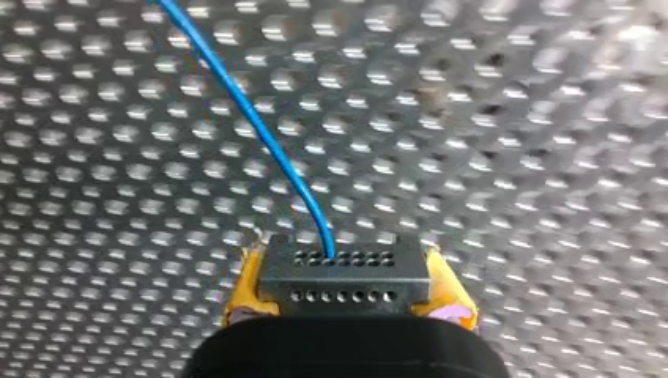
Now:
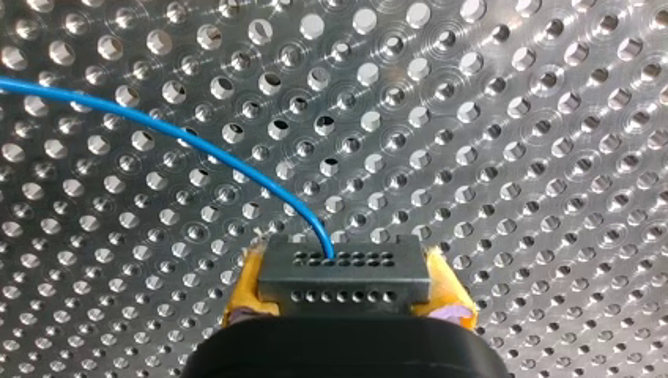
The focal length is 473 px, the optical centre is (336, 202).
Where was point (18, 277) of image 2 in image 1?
hidden
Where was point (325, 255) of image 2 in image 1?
on the gripper
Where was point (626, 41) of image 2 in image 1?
out of view
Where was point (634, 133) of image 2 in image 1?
out of view
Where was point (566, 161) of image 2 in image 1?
out of view
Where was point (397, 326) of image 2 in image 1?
on the gripper
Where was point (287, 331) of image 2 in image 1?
on the gripper
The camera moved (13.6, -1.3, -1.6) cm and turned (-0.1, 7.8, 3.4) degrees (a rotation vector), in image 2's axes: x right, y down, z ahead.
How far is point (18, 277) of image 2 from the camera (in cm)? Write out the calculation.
In image 1: hidden, so can't triangulate
Depth by eye ≈ 25.3 cm
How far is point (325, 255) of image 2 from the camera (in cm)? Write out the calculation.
In image 1: it moves with the camera, so can't triangulate
Depth by eye ≈ 12.2 cm
